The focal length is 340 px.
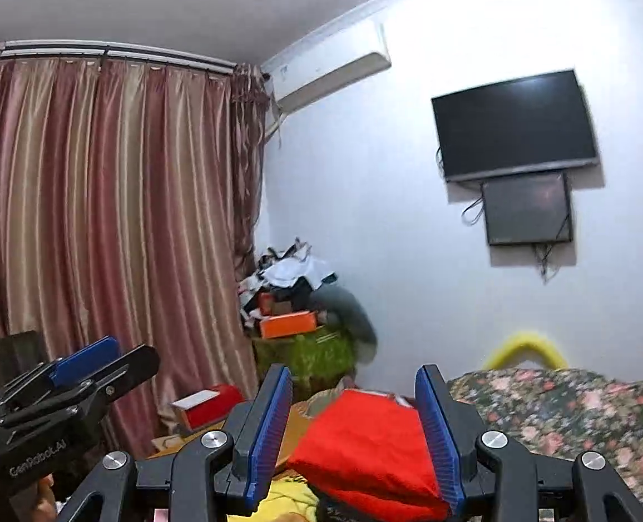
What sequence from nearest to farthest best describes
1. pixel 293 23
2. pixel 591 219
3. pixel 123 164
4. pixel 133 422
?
pixel 591 219 < pixel 133 422 < pixel 123 164 < pixel 293 23

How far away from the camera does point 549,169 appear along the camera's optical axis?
1153mm

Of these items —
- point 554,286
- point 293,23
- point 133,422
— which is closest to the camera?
point 554,286

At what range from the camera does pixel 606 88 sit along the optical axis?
3.096 ft

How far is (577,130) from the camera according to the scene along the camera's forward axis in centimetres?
103.4

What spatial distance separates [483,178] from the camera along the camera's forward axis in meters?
1.363

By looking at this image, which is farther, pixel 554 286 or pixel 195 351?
pixel 195 351

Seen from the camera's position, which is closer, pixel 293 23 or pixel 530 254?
pixel 530 254

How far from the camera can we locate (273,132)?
233.6 centimetres

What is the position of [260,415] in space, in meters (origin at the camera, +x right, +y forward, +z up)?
(-0.017, 0.084, -0.041)

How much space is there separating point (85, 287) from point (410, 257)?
1657mm

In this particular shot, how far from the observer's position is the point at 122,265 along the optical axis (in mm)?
1546

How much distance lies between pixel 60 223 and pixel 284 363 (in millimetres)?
1389

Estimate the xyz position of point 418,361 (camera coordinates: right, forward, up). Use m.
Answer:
(0.518, 1.731, -0.535)

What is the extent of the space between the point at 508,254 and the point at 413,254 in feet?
1.612

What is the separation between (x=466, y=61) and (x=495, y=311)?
1233 millimetres

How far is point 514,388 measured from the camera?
0.725 m

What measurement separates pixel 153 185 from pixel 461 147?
1624 millimetres

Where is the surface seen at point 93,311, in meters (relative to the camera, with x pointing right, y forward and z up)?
(-1.134, 1.407, -0.221)

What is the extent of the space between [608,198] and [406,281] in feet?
3.582

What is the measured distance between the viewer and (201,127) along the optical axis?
2.002m

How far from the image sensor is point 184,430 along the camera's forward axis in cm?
112.1
